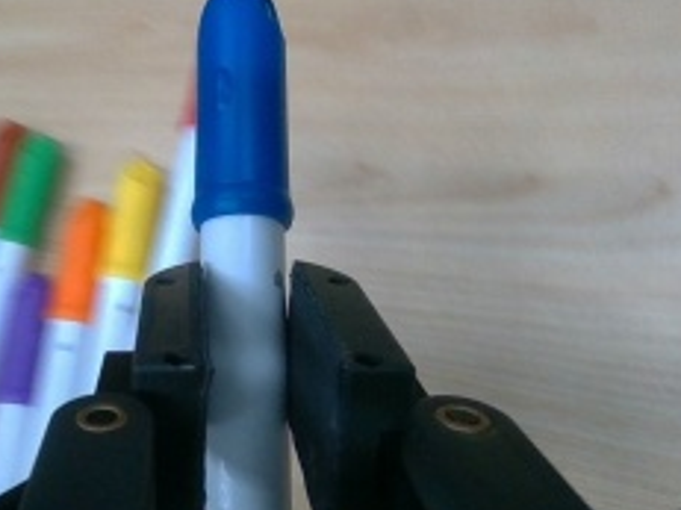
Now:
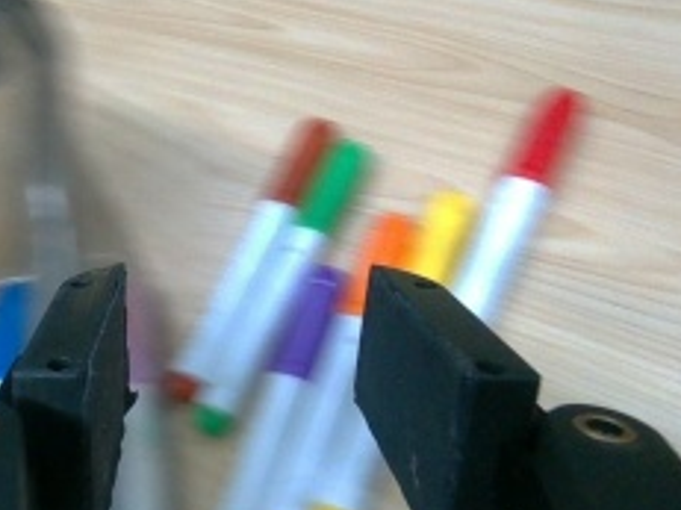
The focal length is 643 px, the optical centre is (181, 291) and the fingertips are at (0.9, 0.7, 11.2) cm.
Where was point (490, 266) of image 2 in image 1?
[179, 229]
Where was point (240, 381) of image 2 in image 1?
out of view
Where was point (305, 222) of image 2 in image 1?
[4, 234]
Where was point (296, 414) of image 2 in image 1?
[23, 442]
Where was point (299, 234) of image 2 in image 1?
out of view
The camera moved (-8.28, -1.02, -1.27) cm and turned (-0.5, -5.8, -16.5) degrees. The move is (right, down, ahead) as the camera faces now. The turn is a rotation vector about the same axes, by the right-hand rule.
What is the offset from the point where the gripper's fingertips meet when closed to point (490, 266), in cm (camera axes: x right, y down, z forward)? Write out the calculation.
Same point in image 1: (179, 229)
Lens distortion: small
With the camera's turn undone = (179, 229) rotated by (0.5, 5.8, 16.5) degrees = (262, 234)
Shift in x = 262 - 490 = -228 px
Pixels from centre = 262 - 181 = 81 px
Depth = (focal length * move right - pixels from centre * move ahead) / shift = (643 * (-8.28) - 81 * (-1.27)) / (-228) = (-5324.04 - (-102.87)) / (-228) = -5221.17 / (-228) = 22.9 cm
Right of the camera = (x - centre x) * depth / focal length = (490 - 181) * 22.9 / 643 = 11.0 cm
Down from the camera = (y - centre y) * depth / focal length = (266 - 291) * 22.9 / 643 = -0.9 cm
Offset = (right, down, depth) - fingertips = (11.0, -0.9, 22.9) - (0.9, 0.7, 11.2) = (10.1, -1.6, 11.7) cm
Is that point where the fingertips would close? no
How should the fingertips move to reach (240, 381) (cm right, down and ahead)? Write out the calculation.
Same point in image 1: out of view, so can't triangulate
Estimated depth: about 23.8 cm
Right of the camera = (x - centre x) * depth / focal length = (240 - 181) * 23.8 / 643 = 2.2 cm
Down from the camera = (y - centre y) * depth / focal length = (381 - 291) * 23.8 / 643 = 3.3 cm
Offset = (right, down, depth) - fingertips = (2.2, 3.3, 23.8) - (0.9, 0.7, 11.2) = (1.3, 2.6, 12.6) cm
Is that point where the fingertips would close? no
